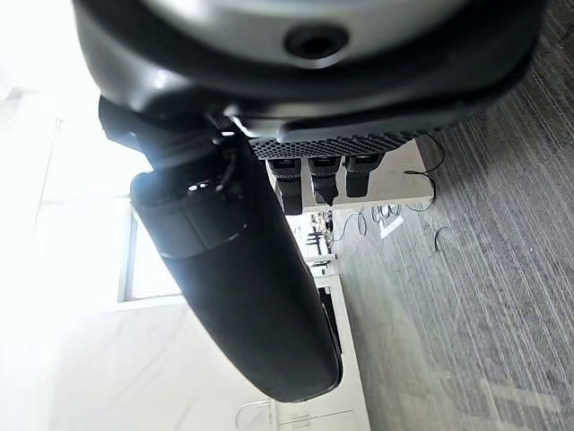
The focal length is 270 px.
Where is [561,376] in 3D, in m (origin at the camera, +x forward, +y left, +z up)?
(0.718, -0.741, -0.415)

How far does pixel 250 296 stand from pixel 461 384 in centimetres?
139.8

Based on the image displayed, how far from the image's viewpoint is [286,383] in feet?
0.28

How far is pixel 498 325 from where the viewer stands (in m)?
0.91

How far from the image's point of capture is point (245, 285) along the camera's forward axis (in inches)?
2.79

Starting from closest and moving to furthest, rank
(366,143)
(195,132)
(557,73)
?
1. (195,132)
2. (366,143)
3. (557,73)

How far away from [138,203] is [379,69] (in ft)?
0.18

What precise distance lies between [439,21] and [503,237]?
1060 mm

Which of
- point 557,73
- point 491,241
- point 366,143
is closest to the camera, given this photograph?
point 366,143

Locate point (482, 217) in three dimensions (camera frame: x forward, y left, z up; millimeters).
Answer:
(933, -669, 19)

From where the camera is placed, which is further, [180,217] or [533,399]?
[533,399]

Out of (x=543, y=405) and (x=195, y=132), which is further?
(x=543, y=405)

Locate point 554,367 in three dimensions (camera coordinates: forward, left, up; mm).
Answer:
(738, -739, -399)

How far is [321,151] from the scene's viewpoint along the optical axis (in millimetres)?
98

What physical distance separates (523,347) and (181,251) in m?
1.13

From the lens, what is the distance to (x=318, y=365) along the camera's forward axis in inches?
3.36

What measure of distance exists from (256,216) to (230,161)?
0.01 meters

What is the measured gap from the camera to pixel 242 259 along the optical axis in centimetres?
6.9

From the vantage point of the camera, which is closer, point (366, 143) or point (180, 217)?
point (180, 217)

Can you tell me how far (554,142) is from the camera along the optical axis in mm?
689

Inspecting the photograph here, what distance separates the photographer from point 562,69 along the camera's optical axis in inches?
25.40

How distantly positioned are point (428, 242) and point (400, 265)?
27.8 centimetres

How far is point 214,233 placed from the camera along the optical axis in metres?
0.07
